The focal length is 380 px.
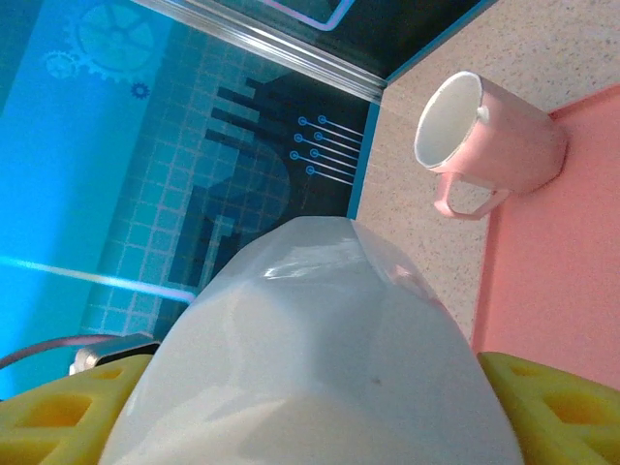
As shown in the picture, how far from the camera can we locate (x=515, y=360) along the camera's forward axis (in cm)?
8.5

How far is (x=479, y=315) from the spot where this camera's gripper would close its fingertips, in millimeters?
321

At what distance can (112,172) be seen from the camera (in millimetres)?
628

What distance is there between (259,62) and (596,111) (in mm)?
587

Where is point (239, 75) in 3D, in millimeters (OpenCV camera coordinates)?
(-136, -306, 716)

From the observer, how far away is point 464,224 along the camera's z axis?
1.423 feet

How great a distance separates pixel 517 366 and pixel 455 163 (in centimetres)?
24.9

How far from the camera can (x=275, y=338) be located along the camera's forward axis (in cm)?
6.2

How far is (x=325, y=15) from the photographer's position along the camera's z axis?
649 millimetres

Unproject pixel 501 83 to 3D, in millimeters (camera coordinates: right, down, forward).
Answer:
(221, -177, 437)

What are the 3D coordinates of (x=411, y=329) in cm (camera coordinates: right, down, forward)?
(1.8, 1.7, 6.9)

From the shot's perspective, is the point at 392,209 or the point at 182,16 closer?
the point at 392,209

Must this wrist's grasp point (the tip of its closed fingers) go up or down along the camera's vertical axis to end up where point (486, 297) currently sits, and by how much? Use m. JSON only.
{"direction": "down", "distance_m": 0.025}

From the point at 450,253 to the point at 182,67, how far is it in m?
0.564

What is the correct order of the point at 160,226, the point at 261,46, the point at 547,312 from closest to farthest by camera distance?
the point at 547,312 < the point at 160,226 < the point at 261,46

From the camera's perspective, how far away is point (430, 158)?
0.338m

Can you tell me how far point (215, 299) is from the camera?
0.247ft

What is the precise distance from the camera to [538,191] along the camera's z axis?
349mm

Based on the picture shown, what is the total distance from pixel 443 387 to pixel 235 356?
34mm

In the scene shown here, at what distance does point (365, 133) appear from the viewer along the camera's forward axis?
2.605ft

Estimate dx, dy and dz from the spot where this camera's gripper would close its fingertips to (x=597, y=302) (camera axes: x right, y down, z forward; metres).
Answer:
(0.209, 0.014, 0.183)

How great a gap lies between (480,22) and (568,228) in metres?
0.341

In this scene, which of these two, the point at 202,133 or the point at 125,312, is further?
the point at 202,133

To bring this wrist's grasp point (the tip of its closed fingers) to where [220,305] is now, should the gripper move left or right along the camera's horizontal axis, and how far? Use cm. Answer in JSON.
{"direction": "left", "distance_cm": 1.9}

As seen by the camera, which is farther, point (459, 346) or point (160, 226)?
point (160, 226)

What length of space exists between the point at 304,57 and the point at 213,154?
269 millimetres

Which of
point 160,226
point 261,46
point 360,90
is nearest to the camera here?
point 160,226
